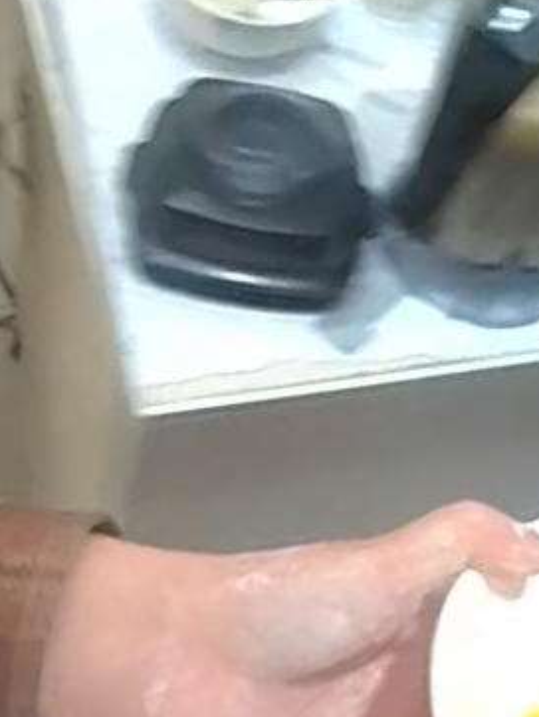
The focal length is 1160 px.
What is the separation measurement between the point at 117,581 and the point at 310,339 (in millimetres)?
381

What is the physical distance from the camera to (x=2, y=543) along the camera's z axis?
1.074 ft

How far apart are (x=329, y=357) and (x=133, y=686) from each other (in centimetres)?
39.1

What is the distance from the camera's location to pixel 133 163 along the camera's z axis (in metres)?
0.727

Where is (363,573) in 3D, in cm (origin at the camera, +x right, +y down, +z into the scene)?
(2.5, 5.7, 32.3)

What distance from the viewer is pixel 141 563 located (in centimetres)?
33.7

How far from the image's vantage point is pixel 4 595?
319 millimetres

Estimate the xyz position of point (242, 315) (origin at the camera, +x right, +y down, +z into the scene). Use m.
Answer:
(-0.016, -0.026, 0.701)

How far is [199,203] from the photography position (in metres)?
0.682

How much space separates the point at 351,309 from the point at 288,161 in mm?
101

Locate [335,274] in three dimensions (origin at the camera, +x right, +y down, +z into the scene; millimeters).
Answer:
(40, -51, 698)

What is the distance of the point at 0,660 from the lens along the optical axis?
0.316 metres

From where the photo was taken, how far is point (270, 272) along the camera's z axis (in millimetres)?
695

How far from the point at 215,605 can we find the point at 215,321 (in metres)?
0.383

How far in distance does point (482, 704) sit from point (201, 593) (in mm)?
80

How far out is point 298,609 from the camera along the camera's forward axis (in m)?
0.319

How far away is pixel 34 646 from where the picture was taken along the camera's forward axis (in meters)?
0.314
